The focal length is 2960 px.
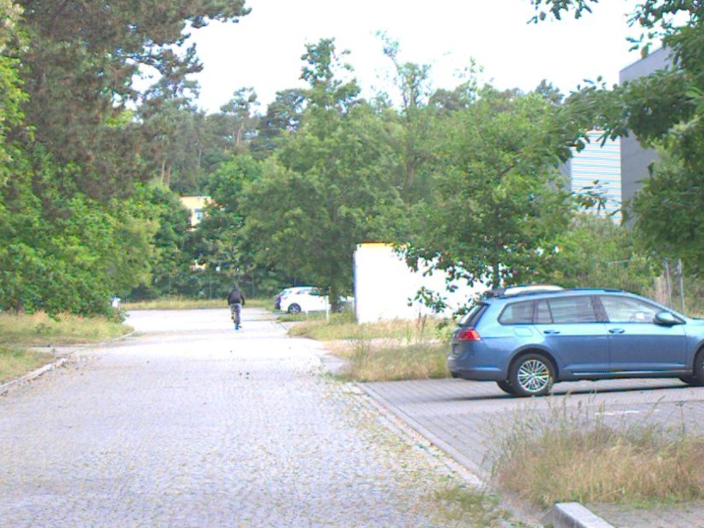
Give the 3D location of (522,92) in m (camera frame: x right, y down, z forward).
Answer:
(3.01, -3.01, 52.75)

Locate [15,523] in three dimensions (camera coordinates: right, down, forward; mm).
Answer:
(-2238, 1713, 19565)

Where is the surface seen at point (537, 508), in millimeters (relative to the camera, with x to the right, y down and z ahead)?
(1340, 1751, 21360)

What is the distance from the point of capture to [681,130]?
69.8 feet

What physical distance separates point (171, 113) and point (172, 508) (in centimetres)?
4614

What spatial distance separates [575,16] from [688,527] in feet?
17.7

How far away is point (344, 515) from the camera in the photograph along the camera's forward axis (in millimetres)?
20172

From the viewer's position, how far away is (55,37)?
5592 centimetres

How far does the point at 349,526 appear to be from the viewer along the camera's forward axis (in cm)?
1907

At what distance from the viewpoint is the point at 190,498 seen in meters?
21.4

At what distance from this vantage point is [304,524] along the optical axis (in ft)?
63.3

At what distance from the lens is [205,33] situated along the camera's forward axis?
62.2m

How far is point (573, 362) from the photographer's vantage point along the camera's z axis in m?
41.8

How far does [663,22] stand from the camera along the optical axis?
69.8ft
